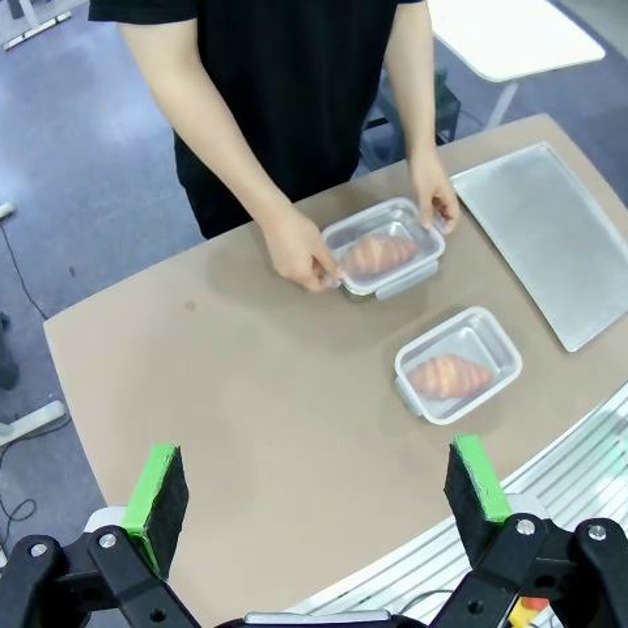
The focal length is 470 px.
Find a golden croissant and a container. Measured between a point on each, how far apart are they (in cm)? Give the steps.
Golden croissant: pixel (449, 376), depth ≈ 71.3 cm
Container: pixel (471, 336), depth ≈ 77.3 cm
Offset in the image plane ≈ 8.1 cm
Depth offset = 77.3 − 71.3 = 6.0 cm
Distance = √(offset in the image plane² + depth offset²) = √(8.1² + 6.0²) = 10.1 cm
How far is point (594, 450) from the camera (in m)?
0.85
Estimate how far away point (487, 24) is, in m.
1.13
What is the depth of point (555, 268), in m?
0.84
